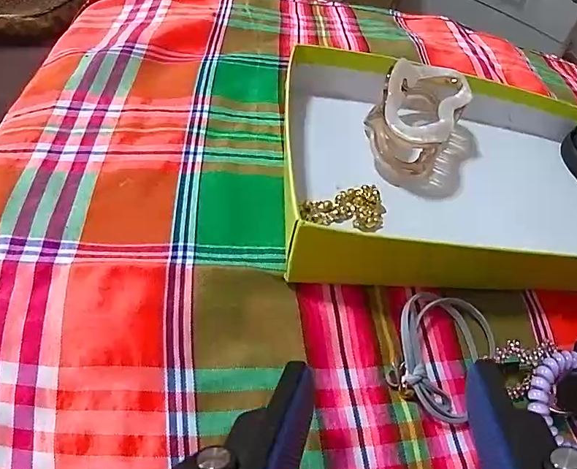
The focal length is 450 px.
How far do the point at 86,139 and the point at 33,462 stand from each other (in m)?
0.16

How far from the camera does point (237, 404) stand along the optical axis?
0.481 ft

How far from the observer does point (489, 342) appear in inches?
6.88

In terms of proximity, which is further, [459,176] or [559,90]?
[559,90]

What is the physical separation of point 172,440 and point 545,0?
3.248 feet

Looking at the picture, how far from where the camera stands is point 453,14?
0.85 m

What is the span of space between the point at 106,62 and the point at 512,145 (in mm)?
279

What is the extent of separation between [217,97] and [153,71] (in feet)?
0.17

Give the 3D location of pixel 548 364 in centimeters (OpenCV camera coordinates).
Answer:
(10.2, 5.2, 15.2)

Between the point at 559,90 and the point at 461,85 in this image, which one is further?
the point at 559,90

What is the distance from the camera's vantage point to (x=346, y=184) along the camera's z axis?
0.22 metres

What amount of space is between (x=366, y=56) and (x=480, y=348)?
0.18 meters

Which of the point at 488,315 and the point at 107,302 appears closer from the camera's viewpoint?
the point at 107,302

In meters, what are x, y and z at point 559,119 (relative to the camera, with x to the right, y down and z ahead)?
(0.198, -0.090, 0.285)

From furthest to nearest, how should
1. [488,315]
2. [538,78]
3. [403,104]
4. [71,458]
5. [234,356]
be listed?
[538,78] > [403,104] > [488,315] > [234,356] > [71,458]

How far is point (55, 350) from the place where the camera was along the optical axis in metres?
0.15

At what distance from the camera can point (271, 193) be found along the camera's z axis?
0.703 ft

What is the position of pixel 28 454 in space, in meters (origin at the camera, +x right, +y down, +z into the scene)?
(-0.093, 0.070, 0.120)

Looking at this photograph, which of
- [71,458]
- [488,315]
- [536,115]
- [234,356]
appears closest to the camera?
[71,458]

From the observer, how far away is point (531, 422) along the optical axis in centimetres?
7.9

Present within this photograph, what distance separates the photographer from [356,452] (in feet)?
0.46

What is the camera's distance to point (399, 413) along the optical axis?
15.2cm

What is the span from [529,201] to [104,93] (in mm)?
263
